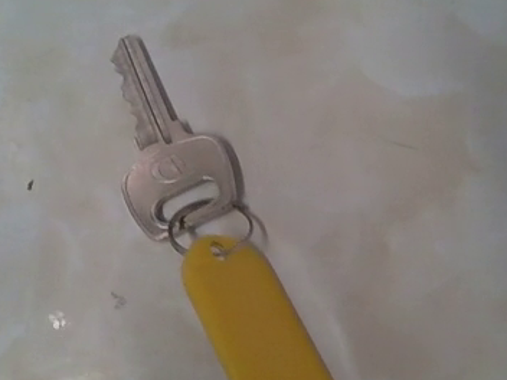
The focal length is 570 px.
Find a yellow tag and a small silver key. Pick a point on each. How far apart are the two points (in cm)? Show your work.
Yellow tag: at (278, 376), depth ≈ 10.7 cm
Small silver key: at (179, 160), depth ≈ 12.8 cm
Gap across the image ≈ 4.9 cm
Depth gap = 12.8 - 10.7 = 2.1 cm
Total distance = sqrt(gap across the image^2 + depth gap^2) = sqrt(4.9^2 + 2.1^2) = 5.3 cm
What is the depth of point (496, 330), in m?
0.11
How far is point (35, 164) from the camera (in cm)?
13.2
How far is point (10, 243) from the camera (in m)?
0.13
